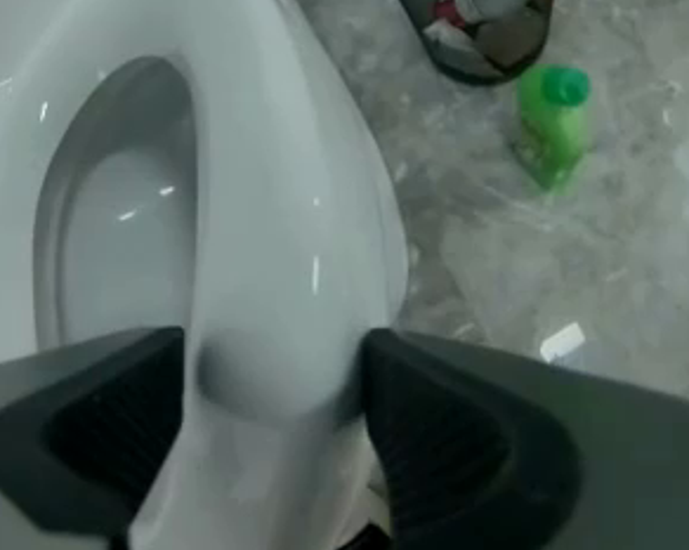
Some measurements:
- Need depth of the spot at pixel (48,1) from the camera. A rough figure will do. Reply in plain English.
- The spot at pixel (48,1) sits 20 centimeters from the camera.
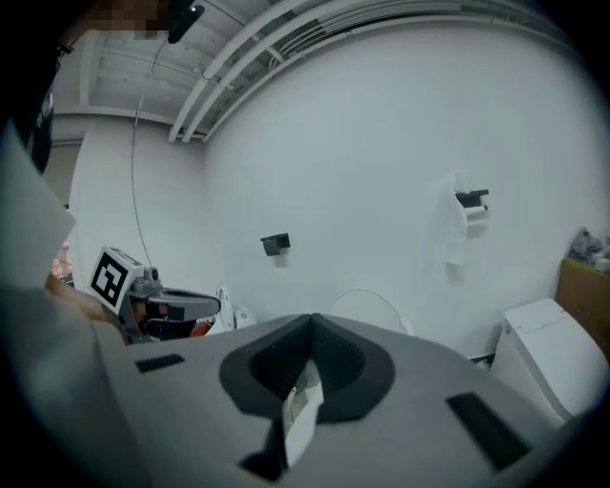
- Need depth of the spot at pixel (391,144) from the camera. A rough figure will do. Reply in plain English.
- The spot at pixel (391,144) sits 61 centimeters from the camera.
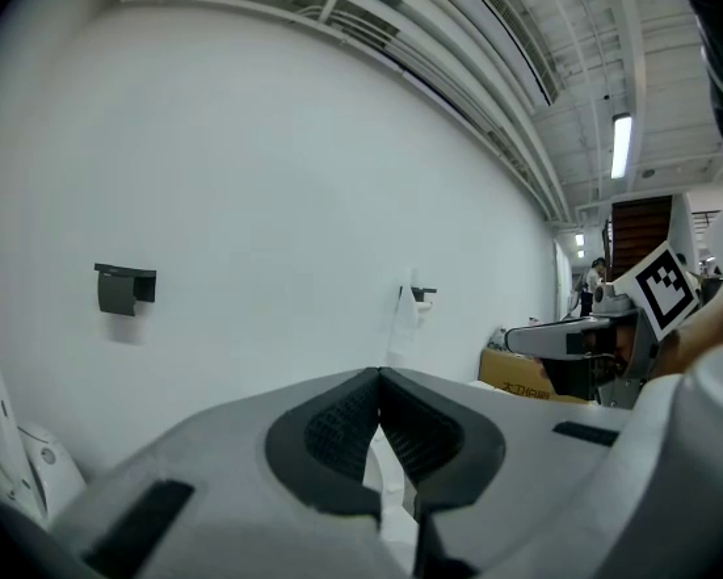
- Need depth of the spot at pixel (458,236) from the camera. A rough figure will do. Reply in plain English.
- The spot at pixel (458,236) sits 120 centimeters from the camera.
